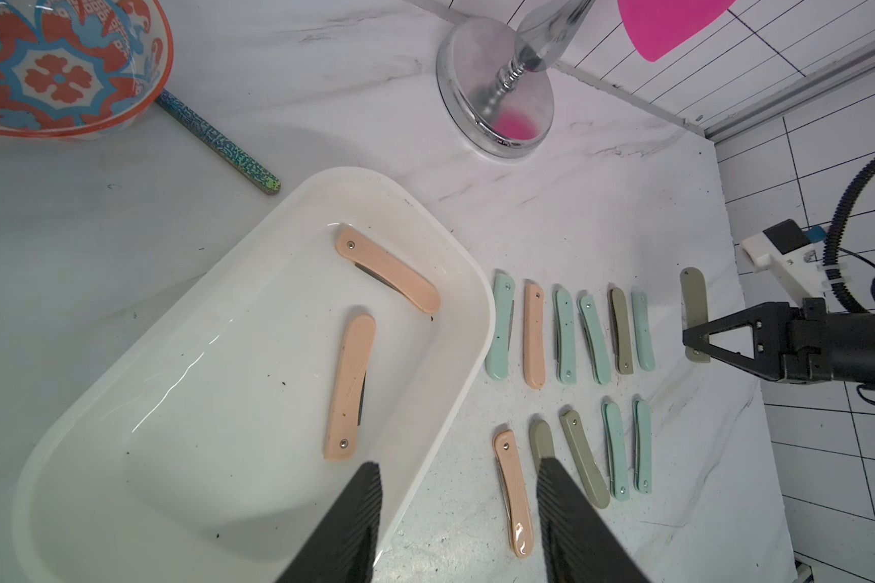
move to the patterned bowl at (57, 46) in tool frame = left by 0.226 metres, then up by 0.112 metres, then forward by 0.173 metres
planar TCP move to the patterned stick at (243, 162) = left by 0.147 metres, then up by 0.048 metres
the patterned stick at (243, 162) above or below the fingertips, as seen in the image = above
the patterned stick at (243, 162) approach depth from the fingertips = 0.195 metres
